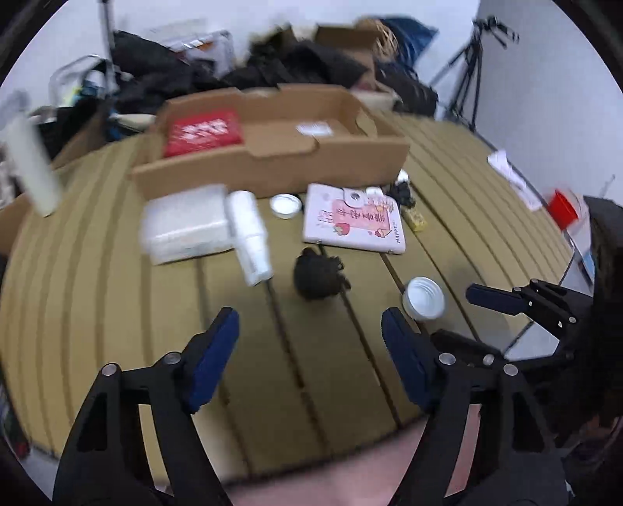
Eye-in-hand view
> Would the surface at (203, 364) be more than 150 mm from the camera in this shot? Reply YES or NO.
NO
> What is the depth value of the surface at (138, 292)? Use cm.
18.0
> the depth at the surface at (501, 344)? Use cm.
18.5
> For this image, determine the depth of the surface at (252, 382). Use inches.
6.1
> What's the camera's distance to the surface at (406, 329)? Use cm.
9.0
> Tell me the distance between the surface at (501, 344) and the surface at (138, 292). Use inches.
14.9
